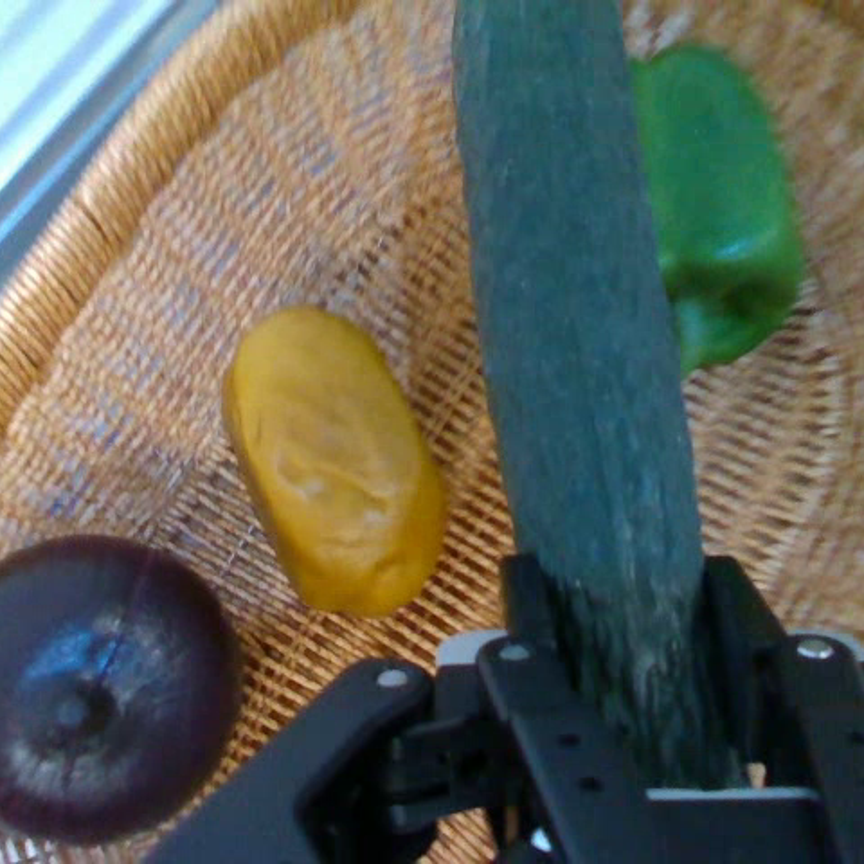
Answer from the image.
Sweeping your gaze down the frame from its upper edge, which would you notice first, the yellow vegetable at <339, 468> or the dark green cucumber at <575, 324>?
The dark green cucumber.
To push the dark green cucumber at <575, 324> away from the dark purple round vegetable at <83, 683>, which side of the dark green cucumber at <575, 324> does my hand go on, left or right, from the camera's view?
Left.
Suppose a sound pulse were emitted from the camera. Which would it hit sooner, the dark green cucumber at <575, 324> or the yellow vegetable at <339, 468>?
The dark green cucumber.
Imagine walking toward the camera from a point far beyond both objects along its line of sight. Which would you reach first, the yellow vegetable at <339, 468> or the dark green cucumber at <575, 324>?
The yellow vegetable.
If I'm facing the camera, should I look to my right or left of the dark purple round vegetable at <83, 683> to find the yellow vegetable at <339, 468>?
Left.
